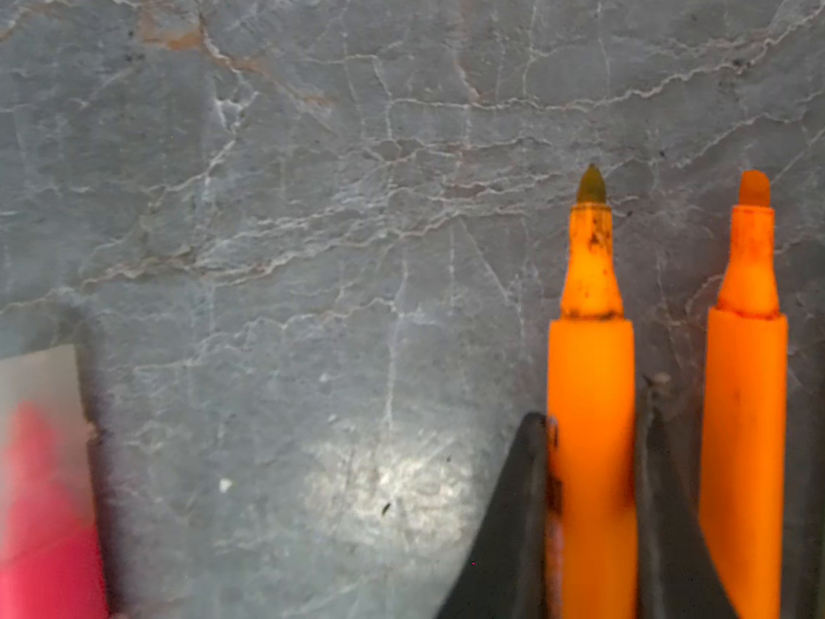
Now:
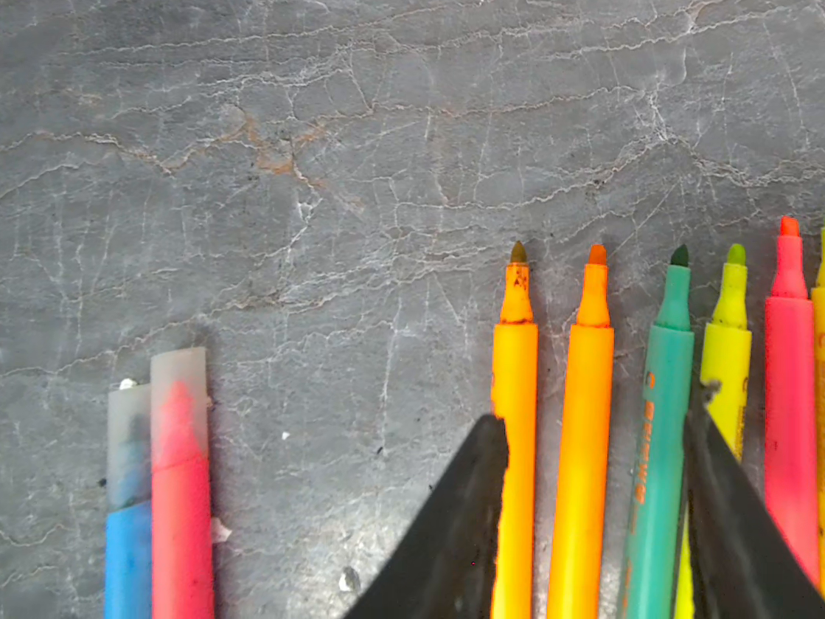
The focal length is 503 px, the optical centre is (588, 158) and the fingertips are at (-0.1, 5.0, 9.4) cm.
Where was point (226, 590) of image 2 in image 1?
out of view
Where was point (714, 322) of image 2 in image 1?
out of view
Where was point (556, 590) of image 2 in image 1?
out of view
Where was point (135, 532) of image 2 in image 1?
out of view
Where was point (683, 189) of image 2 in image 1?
out of view
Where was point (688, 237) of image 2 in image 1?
out of view
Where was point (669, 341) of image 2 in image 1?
out of view
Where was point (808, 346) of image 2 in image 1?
out of view
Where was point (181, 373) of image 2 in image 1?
[28, 395]
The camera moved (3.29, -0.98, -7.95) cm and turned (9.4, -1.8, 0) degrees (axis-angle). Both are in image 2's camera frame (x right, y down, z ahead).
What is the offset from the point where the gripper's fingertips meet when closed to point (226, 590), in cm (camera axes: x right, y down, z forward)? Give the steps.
In image 1: out of view, so can't triangulate
Depth: about 16.6 cm
Right of the camera: about -12.0 cm
Down from the camera: about 13.4 cm
Offset = (right, down, depth) - fingertips = (-12.0, 13.4, 16.6) - (-0.1, 5.0, 9.4) = (-11.9, 8.4, 7.2) cm
Would closing now pinch that exact spot? no
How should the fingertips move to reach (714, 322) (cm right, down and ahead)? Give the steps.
In image 1: out of view, so can't triangulate
Depth: about 16.6 cm
Right of the camera: about 4.2 cm
Down from the camera: about 5.1 cm
Offset = (right, down, depth) - fingertips = (4.2, 5.1, 16.6) - (-0.1, 5.0, 9.4) = (4.3, 0.1, 7.2) cm
Would closing now pinch that exact spot? no
